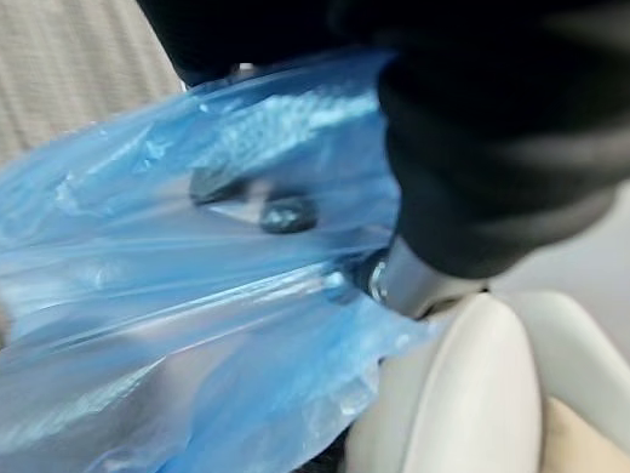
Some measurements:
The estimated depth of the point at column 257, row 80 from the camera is 0.085 metres.
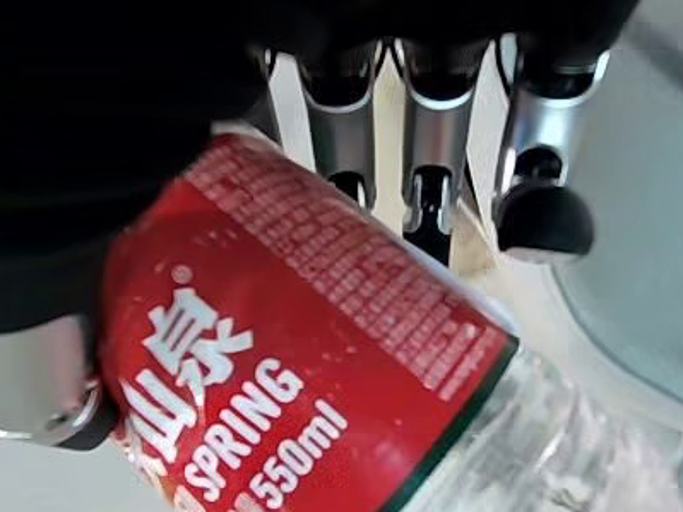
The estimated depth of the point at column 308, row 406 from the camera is 0.067 metres.
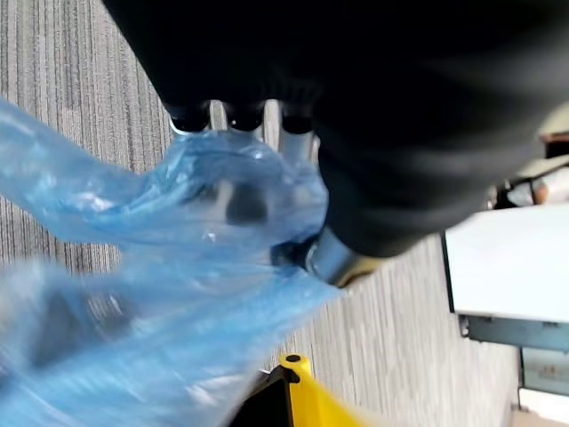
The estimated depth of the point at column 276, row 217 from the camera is 0.118 metres.
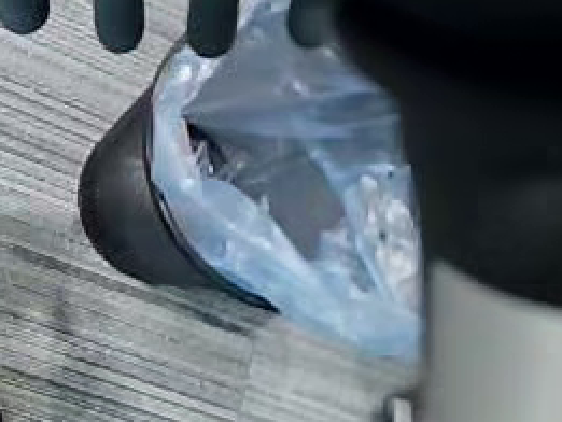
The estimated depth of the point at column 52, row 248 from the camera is 0.596 metres.
